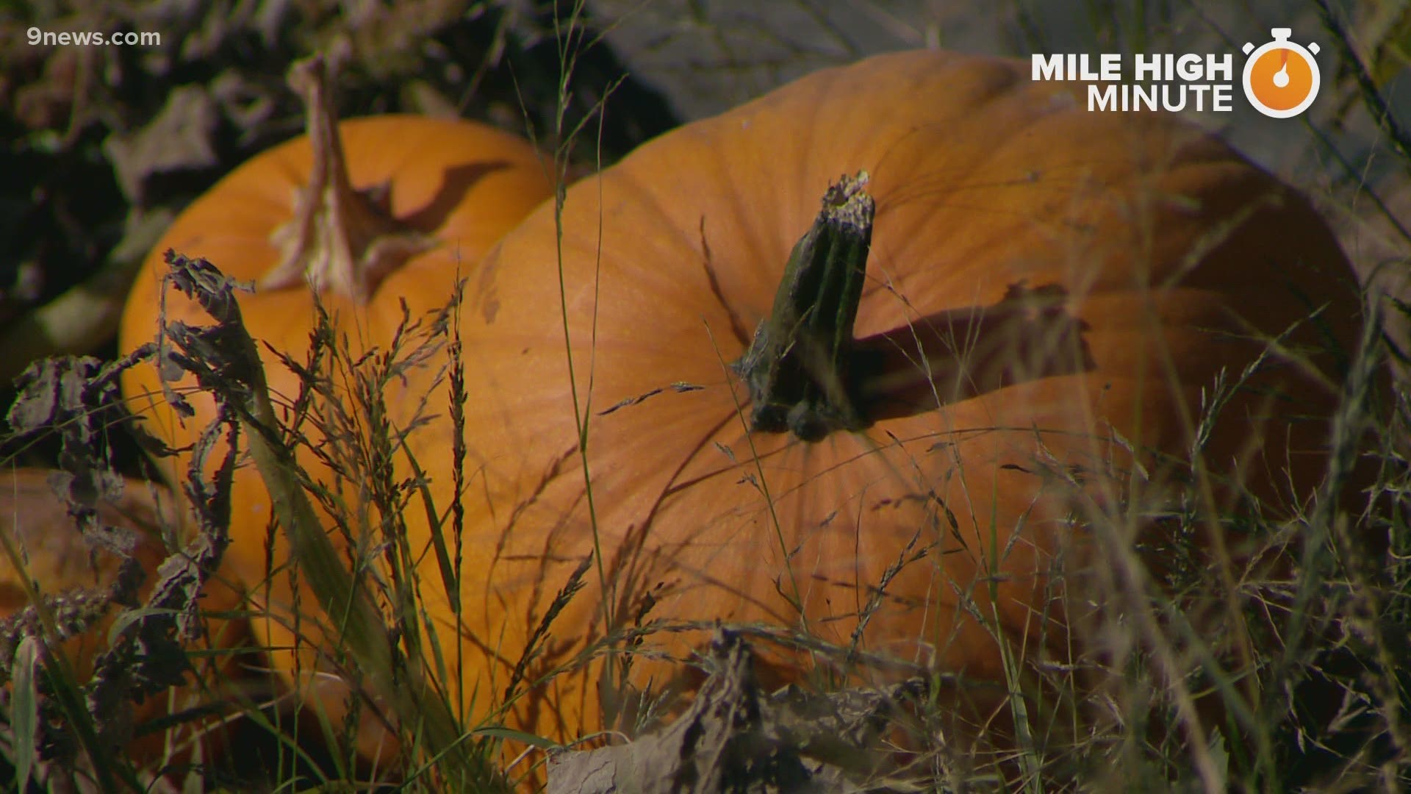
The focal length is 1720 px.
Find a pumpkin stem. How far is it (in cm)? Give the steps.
Position in the image: (813, 324)
Edge pixels: (785, 431), (861, 171)
Size in the image = √((861 - 785)² + (431 - 171)²) = 271 px
Real size ≈ 9.5 cm
Depth = focal length × real size / size in the image = 1720 × 9.5 / 271 = 60.3 cm
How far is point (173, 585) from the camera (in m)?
0.56
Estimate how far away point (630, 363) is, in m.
0.65
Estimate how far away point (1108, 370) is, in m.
0.61
